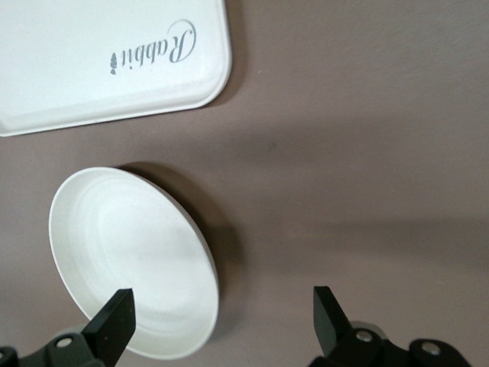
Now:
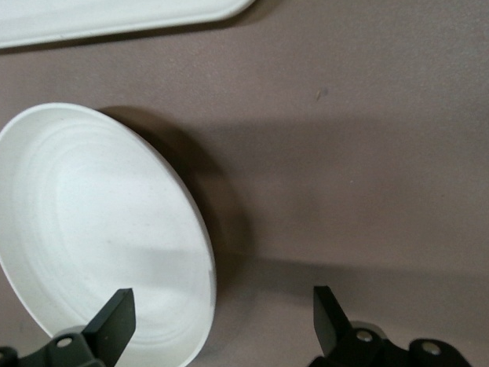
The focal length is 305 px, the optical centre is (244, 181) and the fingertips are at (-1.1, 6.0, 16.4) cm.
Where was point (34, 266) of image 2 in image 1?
[87, 282]
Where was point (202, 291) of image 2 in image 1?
[209, 288]
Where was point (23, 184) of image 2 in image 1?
[74, 222]
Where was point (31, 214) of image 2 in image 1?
[81, 243]
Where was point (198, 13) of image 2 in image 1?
[185, 103]
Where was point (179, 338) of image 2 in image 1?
[195, 325]
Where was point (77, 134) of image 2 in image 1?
[109, 184]
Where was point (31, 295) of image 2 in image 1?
[87, 304]
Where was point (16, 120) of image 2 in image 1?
[68, 181]
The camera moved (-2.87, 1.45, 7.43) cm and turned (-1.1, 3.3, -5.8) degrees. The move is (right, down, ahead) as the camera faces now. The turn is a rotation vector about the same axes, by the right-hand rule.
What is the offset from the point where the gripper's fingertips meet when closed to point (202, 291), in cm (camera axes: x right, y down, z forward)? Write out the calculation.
In image 1: (209, 288)
Lens distortion: small
Corrected for the turn = (209, 288) rotated by (1.1, -3.3, 5.8) degrees = (181, 277)
Parallax in x = 181 - 202 = -21 px
Pixels from centre = 181 - 244 = -63 px
Depth = (focal length * move right - pixels from centre * move ahead) / parallax = (305 * (-2.87) - (-63) * 7.43) / (-21) = (-875.35 - (-468.09)) / (-21) = -407.26 / (-21) = 19.4 cm
Right of the camera = (x - centre x) * depth / focal length = (202 - 244) * 19.4 / 305 = -2.7 cm
Down from the camera = (y - centre y) * depth / focal length = (291 - 181) * 19.4 / 305 = 7.0 cm
From the fingertips = (right, down, depth) - fingertips = (-2.7, 7.0, 19.4) - (-1.1, 6.0, 16.4) = (-1.6, 1.0, 3.0) cm
If I closed now, would that point be between the fingertips? no
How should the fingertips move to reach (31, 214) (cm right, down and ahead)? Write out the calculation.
In image 1: (81, 243)
Lens distortion: small
Corrected for the turn = (81, 243) rotated by (1.1, -3.3, 5.8) degrees = (53, 221)
Parallax in x = 53 - 31 = 22 px
Pixels from centre = 53 - 244 = -191 px
Depth = (focal length * move right - pixels from centre * move ahead) / parallax = (305 * (-2.87) - (-191) * 7.43) / 22 = (-875.35 - (-1419.13)) / 22 = 543.78 / 22 = 24.7 cm
Right of the camera: about -17.5 cm
Down from the camera: about 2.7 cm
From the fingertips = (right, down, depth) - fingertips = (-17.5, 2.7, 24.7) - (-1.1, 6.0, 16.4) = (-16.4, -3.3, 8.3) cm
If I closed now, would that point be between the fingertips? no
